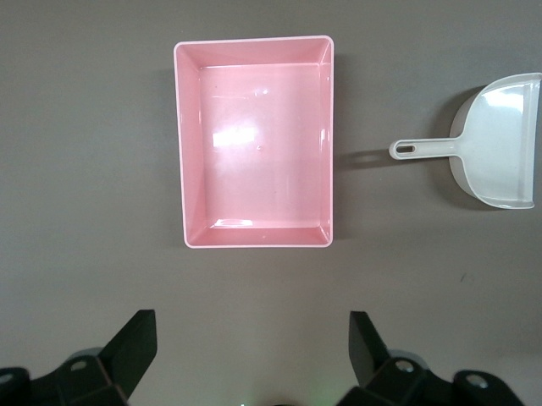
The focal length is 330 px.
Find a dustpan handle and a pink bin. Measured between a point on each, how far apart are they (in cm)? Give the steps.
Dustpan handle: pixel (434, 147), depth ≈ 55.2 cm
Pink bin: pixel (255, 97), depth ≈ 59.2 cm
Difference across the image ≈ 31.9 cm
Depth difference = 59.2 - 55.2 = 4.0 cm
Distance = sqrt(difference across the image^2 + depth difference^2) = sqrt(31.9^2 + 4.0^2) = 32.1 cm
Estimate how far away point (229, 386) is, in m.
0.671
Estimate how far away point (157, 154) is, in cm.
61.1
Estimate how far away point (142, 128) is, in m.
0.606
